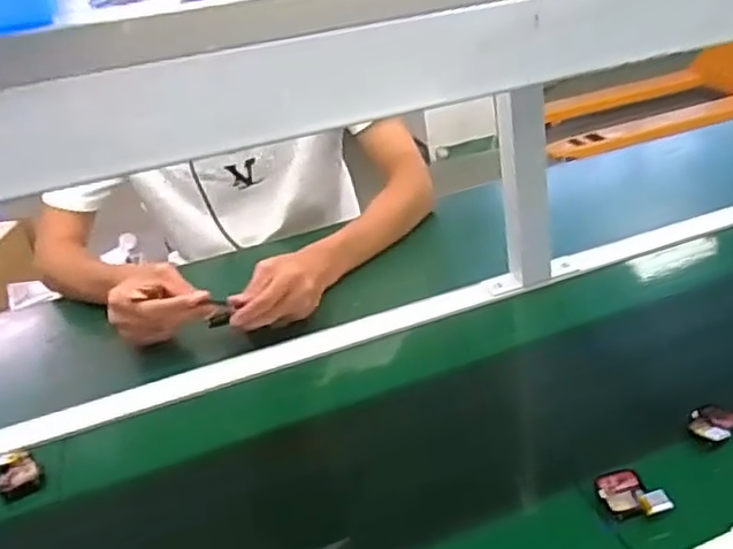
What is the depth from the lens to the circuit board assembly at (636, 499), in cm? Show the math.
Edge pixels: (596, 494), (665, 492)
True size across the line of sight ~ 5.5 cm
Apparent size = sqrt((665 - 596)**2 + (494 - 492)**2) = 69 px
Focal length ~ 740 px
Distance from the camera = focal length * true size / apparent size = 740 * 5.5 / 69 = 59.0 cm
